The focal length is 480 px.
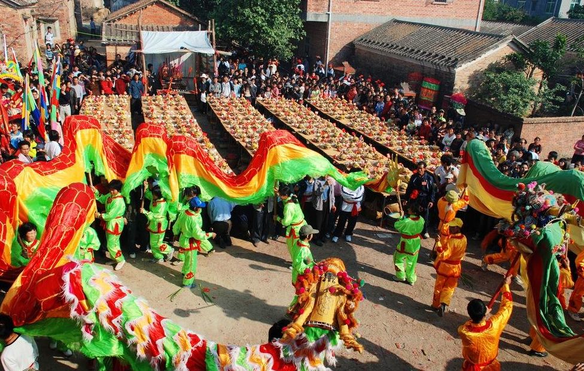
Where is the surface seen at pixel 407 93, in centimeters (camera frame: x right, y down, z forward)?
(425, -339, 1766)

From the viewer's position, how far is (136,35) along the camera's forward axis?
2172 centimetres

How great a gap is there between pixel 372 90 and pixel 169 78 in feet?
27.9

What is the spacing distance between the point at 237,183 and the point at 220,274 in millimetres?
1479

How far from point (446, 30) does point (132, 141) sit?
14.0 meters

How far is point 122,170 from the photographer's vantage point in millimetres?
7648

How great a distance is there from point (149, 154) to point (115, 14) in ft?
55.7

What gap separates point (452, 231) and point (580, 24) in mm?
18629

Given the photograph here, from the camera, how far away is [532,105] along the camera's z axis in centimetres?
1547

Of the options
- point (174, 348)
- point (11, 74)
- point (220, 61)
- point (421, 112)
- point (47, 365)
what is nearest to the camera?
point (174, 348)

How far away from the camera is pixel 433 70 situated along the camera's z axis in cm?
1711

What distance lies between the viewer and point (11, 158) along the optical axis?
8.80 metres

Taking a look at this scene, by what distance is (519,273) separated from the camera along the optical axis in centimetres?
777

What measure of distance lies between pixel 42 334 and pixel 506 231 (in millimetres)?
4857

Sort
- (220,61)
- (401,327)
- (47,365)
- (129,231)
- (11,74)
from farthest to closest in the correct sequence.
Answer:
(220,61) > (11,74) > (129,231) > (401,327) > (47,365)

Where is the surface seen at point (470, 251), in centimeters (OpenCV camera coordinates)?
(326, 120, 882)

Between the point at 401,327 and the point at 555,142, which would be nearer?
the point at 401,327

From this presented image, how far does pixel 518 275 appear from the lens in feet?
26.0

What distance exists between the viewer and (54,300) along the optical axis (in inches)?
160

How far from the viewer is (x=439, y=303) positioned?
681 centimetres

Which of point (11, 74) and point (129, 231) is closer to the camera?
point (129, 231)

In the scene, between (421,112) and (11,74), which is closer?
(11,74)

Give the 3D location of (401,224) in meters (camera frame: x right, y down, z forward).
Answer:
(1.63, 0.58, 7.19)
